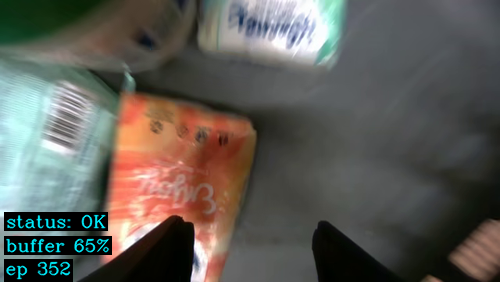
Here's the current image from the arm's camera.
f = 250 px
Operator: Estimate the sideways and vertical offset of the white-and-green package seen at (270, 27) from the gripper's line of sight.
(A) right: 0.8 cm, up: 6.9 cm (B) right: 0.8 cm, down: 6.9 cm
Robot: A
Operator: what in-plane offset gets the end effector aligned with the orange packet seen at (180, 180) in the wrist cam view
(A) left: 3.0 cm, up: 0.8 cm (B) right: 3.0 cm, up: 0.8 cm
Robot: A
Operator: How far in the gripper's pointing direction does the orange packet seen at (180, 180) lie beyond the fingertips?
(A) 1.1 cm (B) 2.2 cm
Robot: B
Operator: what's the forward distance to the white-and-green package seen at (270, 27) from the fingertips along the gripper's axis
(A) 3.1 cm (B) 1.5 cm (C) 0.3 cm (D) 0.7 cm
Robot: A
